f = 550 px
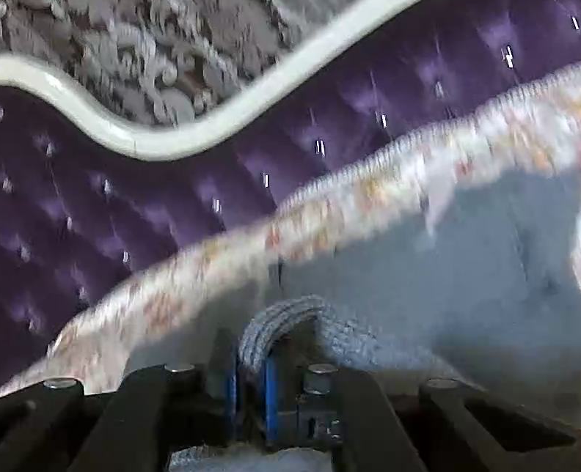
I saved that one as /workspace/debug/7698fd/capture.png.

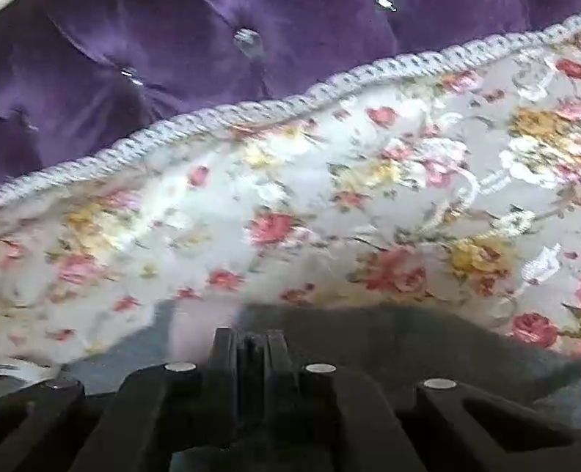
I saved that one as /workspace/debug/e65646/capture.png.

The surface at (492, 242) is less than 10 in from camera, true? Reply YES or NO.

YES

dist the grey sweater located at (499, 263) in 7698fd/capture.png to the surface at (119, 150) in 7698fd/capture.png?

I'd say 26.0 in.

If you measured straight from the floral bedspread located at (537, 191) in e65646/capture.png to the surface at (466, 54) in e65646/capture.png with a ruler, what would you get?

roughly 5.9 in

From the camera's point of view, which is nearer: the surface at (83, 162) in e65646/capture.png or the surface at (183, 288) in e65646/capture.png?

That's the surface at (183, 288) in e65646/capture.png.

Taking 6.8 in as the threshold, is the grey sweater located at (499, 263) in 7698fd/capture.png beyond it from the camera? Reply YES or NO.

YES

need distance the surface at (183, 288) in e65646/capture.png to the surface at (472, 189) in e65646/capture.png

About 5.0 in apart.

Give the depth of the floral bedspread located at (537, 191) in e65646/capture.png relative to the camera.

The floral bedspread located at (537, 191) in e65646/capture.png sits about 8.0 in away.

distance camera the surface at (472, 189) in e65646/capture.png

Its depth is about 8.6 in.

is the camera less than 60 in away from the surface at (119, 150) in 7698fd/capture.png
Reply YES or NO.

YES

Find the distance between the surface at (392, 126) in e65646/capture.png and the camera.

Looks like 10.7 in.

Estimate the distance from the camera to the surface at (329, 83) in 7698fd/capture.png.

Close to 27.3 in.

